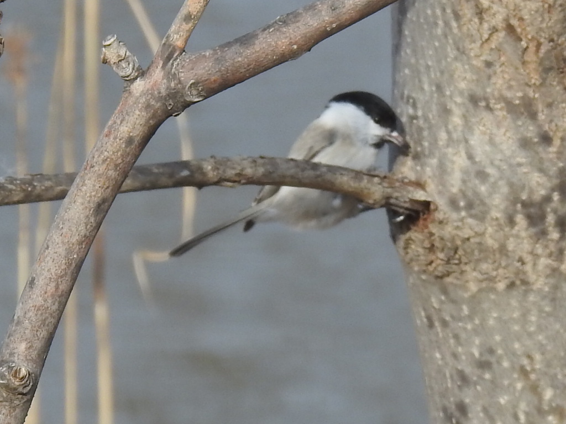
[request] Jaw opening for the bird @ (322, 145)?
[reply] 3.8 cm, roughly.
